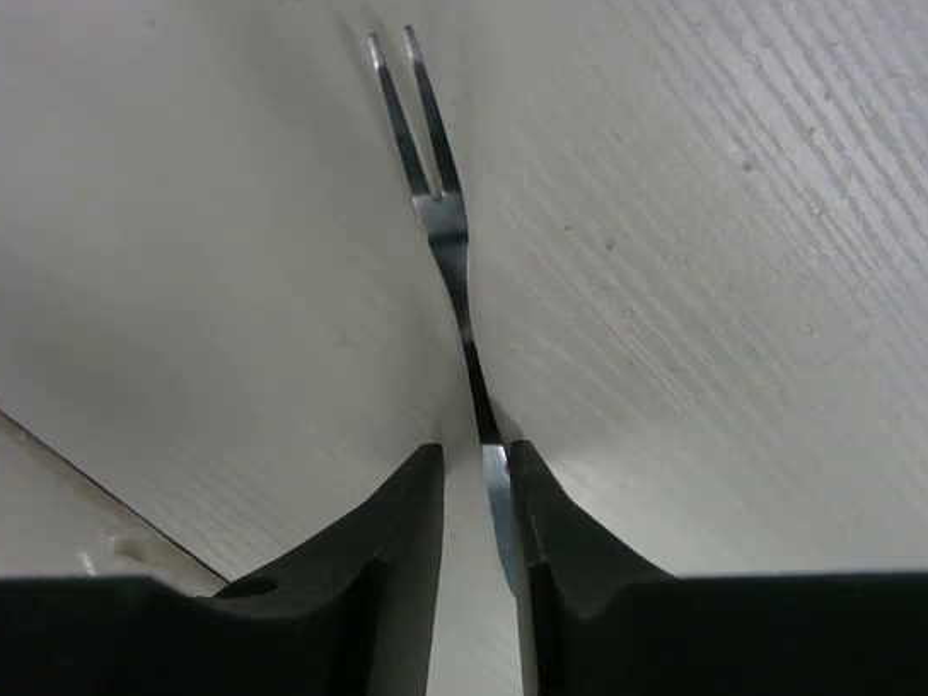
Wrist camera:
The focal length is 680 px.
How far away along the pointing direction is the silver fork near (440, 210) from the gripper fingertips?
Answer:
roughly 2.6 cm
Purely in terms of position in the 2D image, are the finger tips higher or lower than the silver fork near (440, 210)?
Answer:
lower
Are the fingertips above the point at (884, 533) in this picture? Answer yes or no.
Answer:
yes
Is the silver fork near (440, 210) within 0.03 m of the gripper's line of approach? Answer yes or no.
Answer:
no
